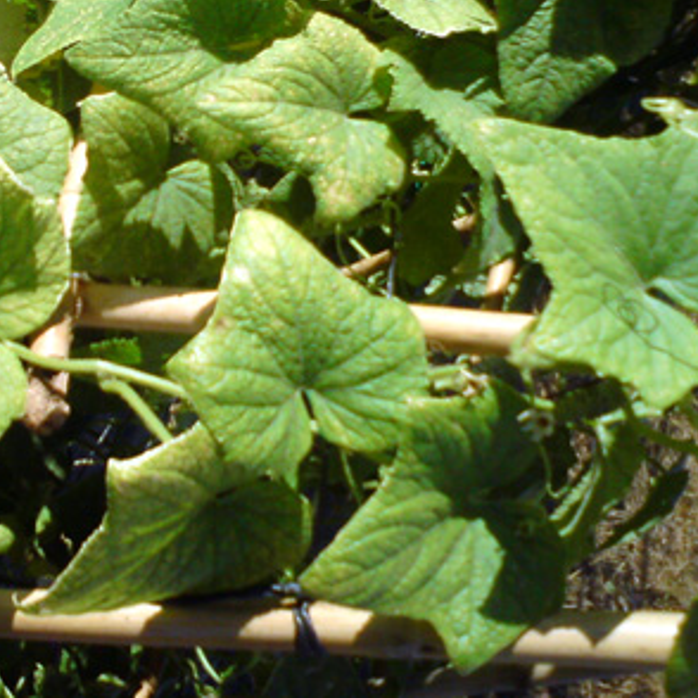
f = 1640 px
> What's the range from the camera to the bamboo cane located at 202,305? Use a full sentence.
The z-distance from the camera to the bamboo cane located at 202,305 is 779 mm.
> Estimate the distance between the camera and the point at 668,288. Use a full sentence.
From the lens, the point at 668,288 is about 718 mm away.
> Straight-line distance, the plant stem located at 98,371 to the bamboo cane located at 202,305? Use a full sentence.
The segment joining the plant stem located at 98,371 and the bamboo cane located at 202,305 has a length of 60 mm.
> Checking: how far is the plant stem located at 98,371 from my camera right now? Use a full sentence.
The camera is separated from the plant stem located at 98,371 by 787 mm.
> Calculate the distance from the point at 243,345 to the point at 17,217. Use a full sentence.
The distance from the point at 243,345 to the point at 17,217 is 121 mm.
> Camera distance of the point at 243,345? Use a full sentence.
The camera sees the point at 243,345 at a depth of 715 mm.
